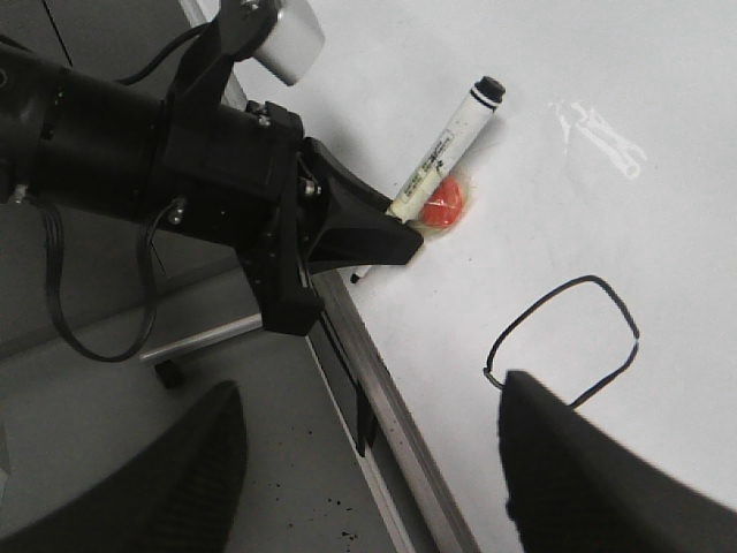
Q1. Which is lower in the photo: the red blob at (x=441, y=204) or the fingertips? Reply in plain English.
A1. In the photo, the fingertips appear lower than the red blob at (x=441, y=204).

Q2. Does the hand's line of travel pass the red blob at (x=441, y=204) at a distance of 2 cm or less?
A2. no

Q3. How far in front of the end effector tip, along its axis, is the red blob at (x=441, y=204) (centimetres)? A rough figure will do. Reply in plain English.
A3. 18 cm more.

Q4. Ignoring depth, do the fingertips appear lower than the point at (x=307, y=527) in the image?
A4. No.

